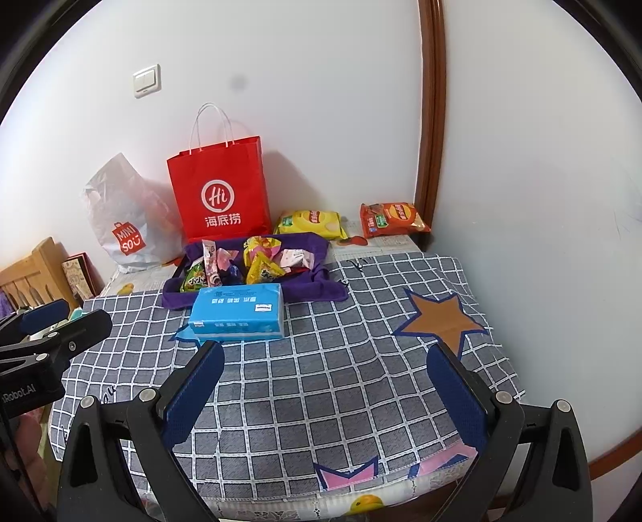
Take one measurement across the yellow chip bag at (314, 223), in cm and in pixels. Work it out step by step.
Physical size ≈ 16.6 cm
Edge pixels: (278, 221), (341, 226)
Size in pixels = sqrt((341 - 278)^2 + (226 - 221)^2) = 63 px
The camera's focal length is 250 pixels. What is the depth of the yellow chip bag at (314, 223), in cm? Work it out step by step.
Distance = focal length * physical size / size in pixels = 250 * 16.6 / 63 = 65.9 cm
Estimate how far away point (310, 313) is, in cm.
44.4
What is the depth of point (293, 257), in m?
0.51
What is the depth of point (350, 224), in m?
0.73
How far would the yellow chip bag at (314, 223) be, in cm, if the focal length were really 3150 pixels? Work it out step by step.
Distance = focal length * physical size / size in pixels = 3150 * 16.6 / 63 = 830.0 cm
